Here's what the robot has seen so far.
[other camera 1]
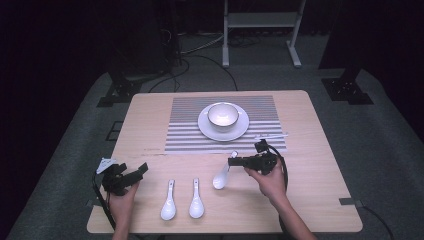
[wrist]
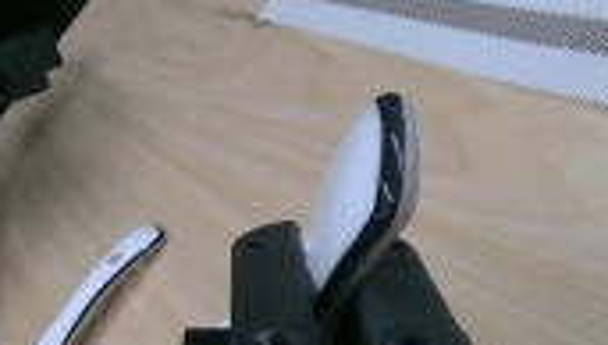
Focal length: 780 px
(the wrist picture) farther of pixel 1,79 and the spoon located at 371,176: pixel 1,79
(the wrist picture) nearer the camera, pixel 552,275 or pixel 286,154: pixel 552,275
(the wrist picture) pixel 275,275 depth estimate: 94 millimeters
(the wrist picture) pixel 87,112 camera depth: 412 millimeters
